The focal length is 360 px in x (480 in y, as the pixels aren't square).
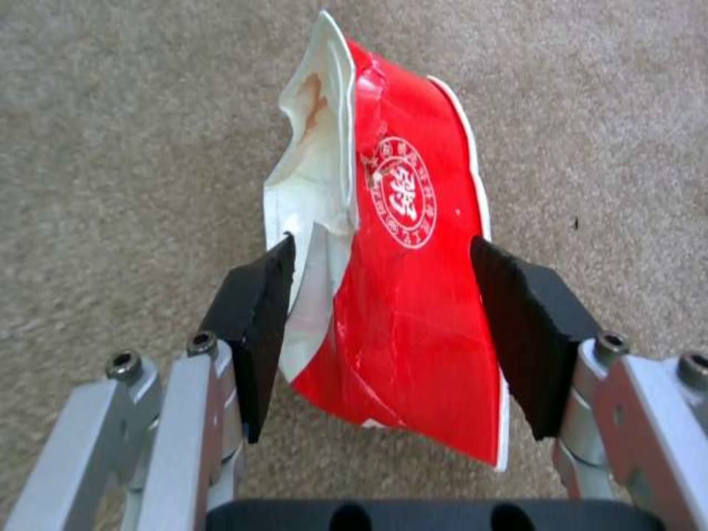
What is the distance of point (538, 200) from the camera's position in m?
0.21

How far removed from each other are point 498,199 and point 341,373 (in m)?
0.13

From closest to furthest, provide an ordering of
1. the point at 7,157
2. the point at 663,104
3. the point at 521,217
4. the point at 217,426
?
the point at 217,426, the point at 7,157, the point at 521,217, the point at 663,104

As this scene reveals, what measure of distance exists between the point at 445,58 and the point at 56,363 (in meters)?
0.24

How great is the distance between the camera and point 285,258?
11.5 cm

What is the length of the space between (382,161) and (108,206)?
0.391ft

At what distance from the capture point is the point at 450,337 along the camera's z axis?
0.444 feet

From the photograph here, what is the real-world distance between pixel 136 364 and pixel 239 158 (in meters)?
0.12

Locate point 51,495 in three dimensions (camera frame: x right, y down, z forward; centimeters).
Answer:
(-4.4, 2.5, 5.1)

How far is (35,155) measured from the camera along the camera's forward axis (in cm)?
15.4

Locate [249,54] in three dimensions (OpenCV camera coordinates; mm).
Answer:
(-58, -89, 197)

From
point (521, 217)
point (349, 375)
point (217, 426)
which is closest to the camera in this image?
point (217, 426)

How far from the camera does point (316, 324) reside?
131mm

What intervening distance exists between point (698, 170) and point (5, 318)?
1.352ft

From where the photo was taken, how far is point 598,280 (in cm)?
20.2

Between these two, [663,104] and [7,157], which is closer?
[7,157]

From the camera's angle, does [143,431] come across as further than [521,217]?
No

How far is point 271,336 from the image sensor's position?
0.10 meters

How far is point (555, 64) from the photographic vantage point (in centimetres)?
26.0

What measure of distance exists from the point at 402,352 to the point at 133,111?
0.15 metres

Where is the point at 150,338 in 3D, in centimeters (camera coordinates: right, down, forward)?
(-8.0, 2.1, 14.0)

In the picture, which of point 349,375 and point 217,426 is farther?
point 349,375

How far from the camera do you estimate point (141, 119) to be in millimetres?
170
